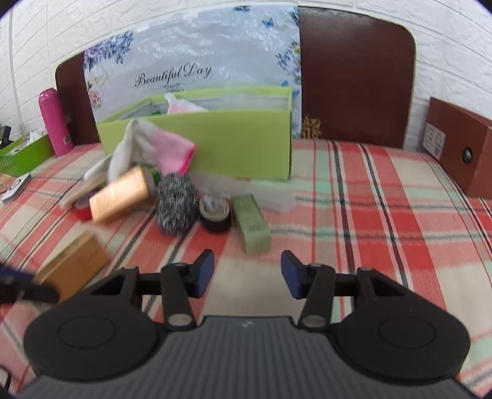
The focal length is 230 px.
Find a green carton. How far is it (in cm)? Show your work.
Position in the image: (251, 226)
Endpoints: (237, 228), (264, 219)
Size in the image = sqrt((264 - 237)^2 + (228 - 219)^2) = 28 px
True size: about 2.5 cm
Distance = focal length * true size / size in the image = 230 * 2.5 / 28 = 20.5 cm
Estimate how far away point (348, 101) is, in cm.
34.1
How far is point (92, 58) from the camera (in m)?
0.363
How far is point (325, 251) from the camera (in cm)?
18.9
